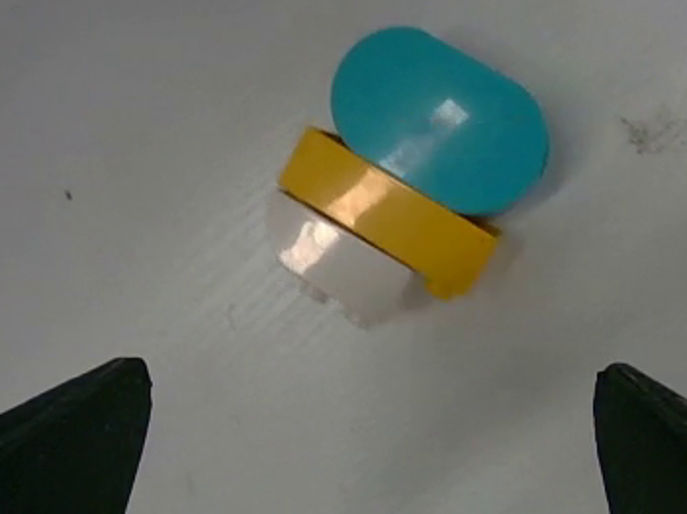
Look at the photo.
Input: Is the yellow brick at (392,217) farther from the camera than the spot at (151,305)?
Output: no
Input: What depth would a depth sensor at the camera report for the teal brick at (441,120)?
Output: roughly 0.208 meters
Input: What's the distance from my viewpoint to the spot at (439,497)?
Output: roughly 0.249 meters
